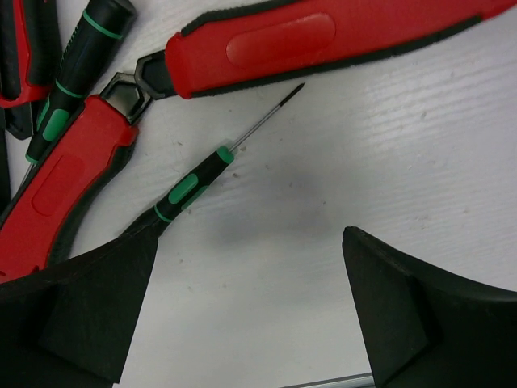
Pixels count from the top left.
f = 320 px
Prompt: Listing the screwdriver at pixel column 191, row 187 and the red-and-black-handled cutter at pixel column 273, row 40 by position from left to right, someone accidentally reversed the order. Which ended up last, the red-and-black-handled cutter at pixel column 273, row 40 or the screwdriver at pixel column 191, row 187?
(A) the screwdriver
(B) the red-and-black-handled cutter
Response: (A)

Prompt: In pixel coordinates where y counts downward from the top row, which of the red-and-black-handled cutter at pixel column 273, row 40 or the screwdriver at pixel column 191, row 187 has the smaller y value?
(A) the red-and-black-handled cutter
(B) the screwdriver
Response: (A)

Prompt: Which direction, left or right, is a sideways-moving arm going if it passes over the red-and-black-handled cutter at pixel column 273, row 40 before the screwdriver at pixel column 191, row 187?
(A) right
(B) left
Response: (B)

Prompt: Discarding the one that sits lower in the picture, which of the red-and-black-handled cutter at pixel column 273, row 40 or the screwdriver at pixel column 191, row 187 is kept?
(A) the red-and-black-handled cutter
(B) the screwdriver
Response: (A)

